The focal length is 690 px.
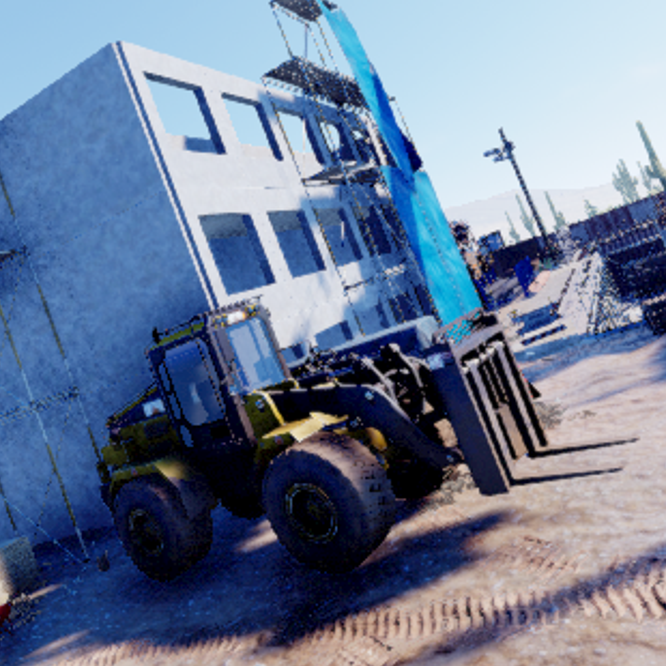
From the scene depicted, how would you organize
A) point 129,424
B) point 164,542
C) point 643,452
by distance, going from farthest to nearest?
1. point 129,424
2. point 164,542
3. point 643,452

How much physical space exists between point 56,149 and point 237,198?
5113 millimetres

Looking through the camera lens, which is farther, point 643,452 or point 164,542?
point 164,542

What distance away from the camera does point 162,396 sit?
1313cm

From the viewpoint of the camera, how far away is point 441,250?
30.9m

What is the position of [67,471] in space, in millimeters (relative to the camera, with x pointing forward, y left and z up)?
(18982, 7565, -3882)

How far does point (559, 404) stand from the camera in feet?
51.5

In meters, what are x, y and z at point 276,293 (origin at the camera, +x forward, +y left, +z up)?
(19.41, 1.71, 1.18)

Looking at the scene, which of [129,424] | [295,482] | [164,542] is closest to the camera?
[295,482]

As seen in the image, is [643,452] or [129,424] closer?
[643,452]

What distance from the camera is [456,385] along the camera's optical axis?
31.5 ft

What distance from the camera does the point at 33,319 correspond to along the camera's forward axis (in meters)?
18.5

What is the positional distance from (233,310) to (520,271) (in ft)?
102

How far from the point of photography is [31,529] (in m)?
19.9

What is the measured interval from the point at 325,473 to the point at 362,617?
1906 millimetres

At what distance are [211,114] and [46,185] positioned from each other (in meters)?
5.20

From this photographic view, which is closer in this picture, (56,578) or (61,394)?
(56,578)

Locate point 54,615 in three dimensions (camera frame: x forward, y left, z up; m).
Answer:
(13.34, 5.50, -5.49)

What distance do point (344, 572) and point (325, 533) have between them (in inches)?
23.7

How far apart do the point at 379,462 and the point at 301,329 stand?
990cm

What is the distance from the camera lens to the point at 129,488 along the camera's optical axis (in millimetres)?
12758

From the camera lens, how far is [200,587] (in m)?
12.1

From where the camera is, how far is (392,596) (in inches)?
370
